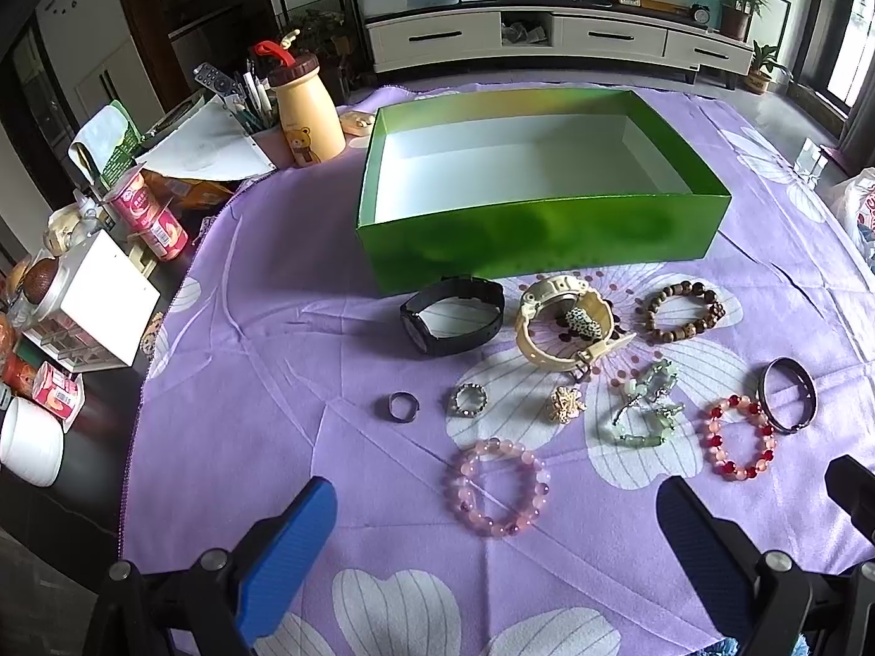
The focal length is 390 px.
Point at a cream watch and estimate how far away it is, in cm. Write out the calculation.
Pixel: (563, 293)
Edge pixels: (529, 287), (594, 361)
Size in the image = sqrt((594 - 529)**2 + (361 - 287)**2) = 98 px
True size ~ 6.2 cm
Distance from the camera = focal length * true size / size in the image = 390 * 6.2 / 98 = 24.7 cm
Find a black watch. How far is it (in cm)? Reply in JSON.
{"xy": [450, 287], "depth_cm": 27.8}
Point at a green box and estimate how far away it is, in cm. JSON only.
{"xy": [507, 181], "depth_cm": 35.3}
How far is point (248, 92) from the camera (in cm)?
34.3
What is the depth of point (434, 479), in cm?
22.6
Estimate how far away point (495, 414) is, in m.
0.245
